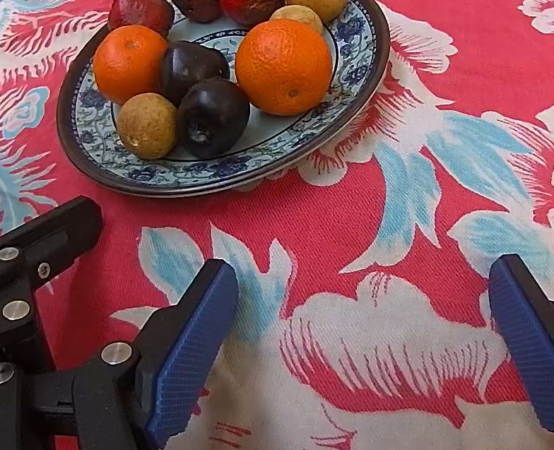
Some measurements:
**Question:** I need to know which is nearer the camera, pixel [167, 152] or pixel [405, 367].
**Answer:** Pixel [405, 367].

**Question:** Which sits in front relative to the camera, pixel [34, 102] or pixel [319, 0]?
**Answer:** Pixel [319, 0].

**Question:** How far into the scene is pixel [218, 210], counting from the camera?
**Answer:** 14.7 centimeters.

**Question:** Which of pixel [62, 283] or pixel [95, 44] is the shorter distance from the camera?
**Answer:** Pixel [62, 283].

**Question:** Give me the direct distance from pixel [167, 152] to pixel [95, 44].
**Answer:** 9.1 centimeters.

